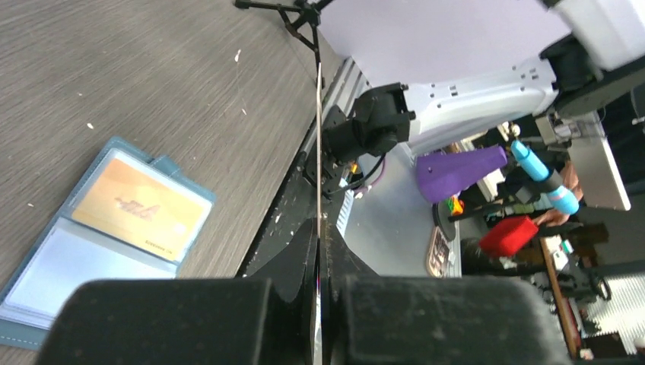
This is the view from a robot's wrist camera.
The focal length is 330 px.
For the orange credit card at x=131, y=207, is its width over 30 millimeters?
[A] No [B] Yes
B
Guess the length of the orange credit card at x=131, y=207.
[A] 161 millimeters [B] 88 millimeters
B
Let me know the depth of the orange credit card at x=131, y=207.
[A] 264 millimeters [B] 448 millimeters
A
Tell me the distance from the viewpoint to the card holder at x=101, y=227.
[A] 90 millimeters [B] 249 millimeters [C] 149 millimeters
B
